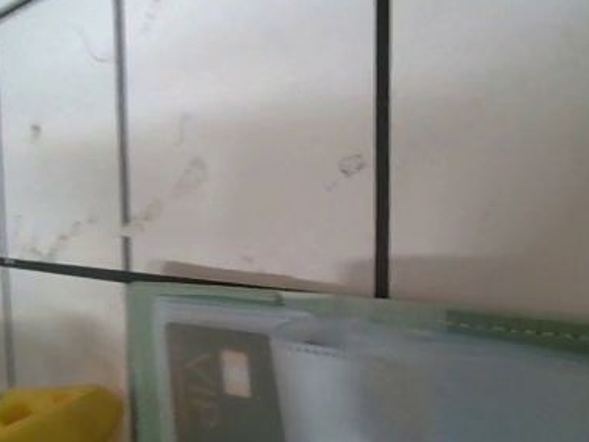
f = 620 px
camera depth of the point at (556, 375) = 95 mm.
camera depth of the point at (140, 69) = 189 mm.
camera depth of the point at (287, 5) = 146 mm.
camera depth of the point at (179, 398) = 164 mm.
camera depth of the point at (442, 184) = 118 mm.
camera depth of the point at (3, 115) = 261 mm.
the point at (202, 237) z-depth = 170 mm.
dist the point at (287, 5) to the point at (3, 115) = 165 mm.
